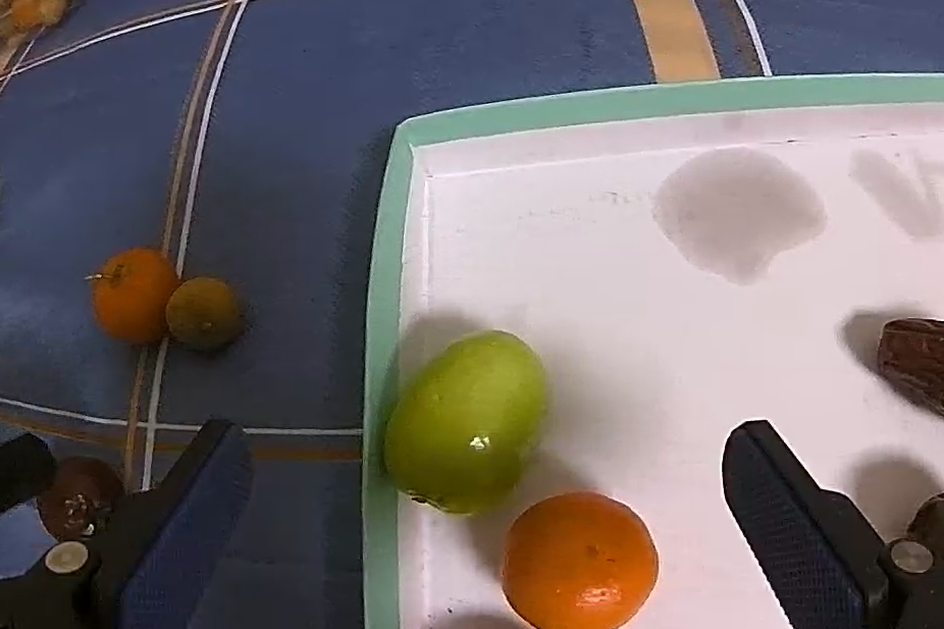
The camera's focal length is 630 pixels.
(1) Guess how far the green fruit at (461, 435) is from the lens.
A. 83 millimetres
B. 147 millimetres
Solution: B
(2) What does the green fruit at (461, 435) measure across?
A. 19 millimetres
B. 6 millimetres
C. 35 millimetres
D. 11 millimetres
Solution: C
